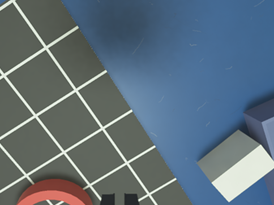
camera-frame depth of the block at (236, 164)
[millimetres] around 281 millimetres
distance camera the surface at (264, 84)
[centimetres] around 31.0 centimetres
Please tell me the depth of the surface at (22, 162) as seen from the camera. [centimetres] around 28.8 centimetres
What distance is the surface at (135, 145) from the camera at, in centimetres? around 30.4 centimetres
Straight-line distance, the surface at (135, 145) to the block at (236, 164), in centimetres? around 11.9 centimetres
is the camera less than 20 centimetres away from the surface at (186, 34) no
